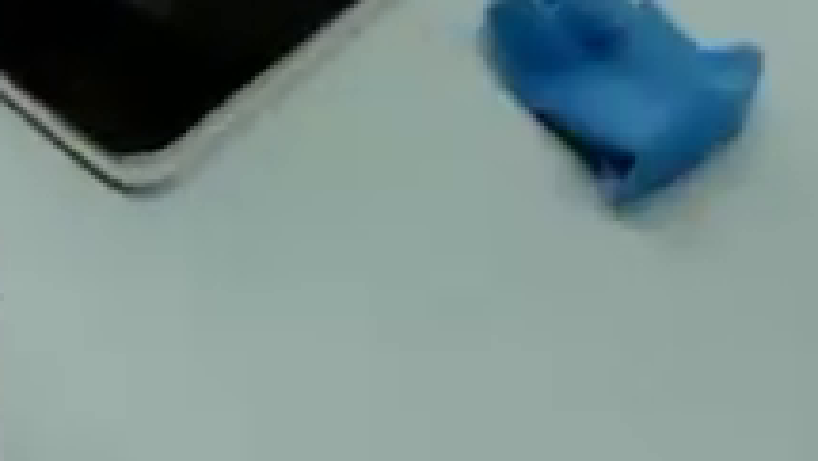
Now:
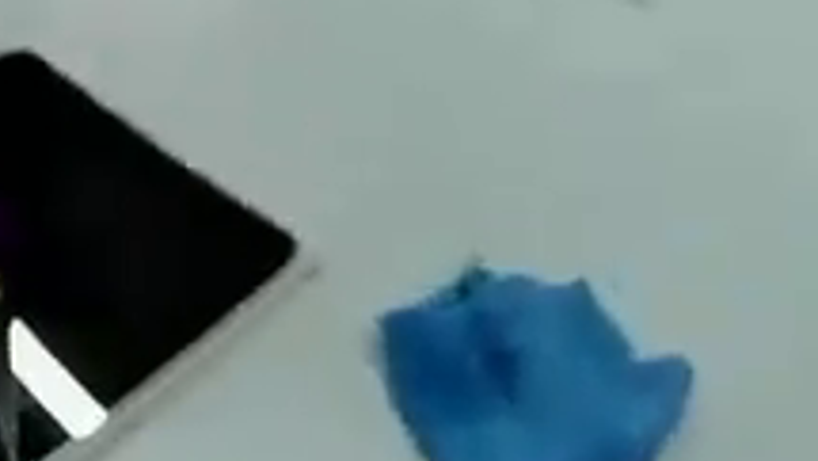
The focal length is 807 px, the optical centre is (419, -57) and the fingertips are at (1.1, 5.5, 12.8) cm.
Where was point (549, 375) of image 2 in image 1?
[647, 48]
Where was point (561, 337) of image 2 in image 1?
[647, 27]
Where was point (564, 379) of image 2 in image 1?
[660, 52]
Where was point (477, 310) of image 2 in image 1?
[568, 10]
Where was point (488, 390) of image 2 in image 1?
[593, 65]
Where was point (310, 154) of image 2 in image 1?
out of view
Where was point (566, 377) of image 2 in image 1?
[661, 51]
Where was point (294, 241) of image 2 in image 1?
out of view
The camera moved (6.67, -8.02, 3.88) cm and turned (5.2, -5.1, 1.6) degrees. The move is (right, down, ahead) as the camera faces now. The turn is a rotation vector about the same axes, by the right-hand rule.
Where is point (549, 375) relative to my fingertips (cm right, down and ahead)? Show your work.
Same point in image 1: (647, 48)
Lens distortion: too large to triangulate
Estimated depth ≈ 23.9 cm
Right of the camera ≈ 4.3 cm
Down from the camera ≈ 14.4 cm
From the fingertips = (right, down, depth) − fingertips = (4.3, 14.4, 23.9) − (1.1, 5.5, 12.8) = (3.2, 8.9, 11.1) cm
Would the fingertips close on that exact spot? no
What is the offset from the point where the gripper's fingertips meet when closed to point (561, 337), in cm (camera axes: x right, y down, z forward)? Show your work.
Same point in image 1: (647, 27)
Lens distortion: too large to triangulate
Estimated depth ≈ 25.5 cm
Right of the camera ≈ 5.0 cm
Down from the camera ≈ 13.8 cm
From the fingertips = (right, down, depth) − fingertips = (5.0, 13.8, 25.5) − (1.1, 5.5, 12.8) = (3.9, 8.3, 12.7) cm
Would the fingertips close on that exact spot? no
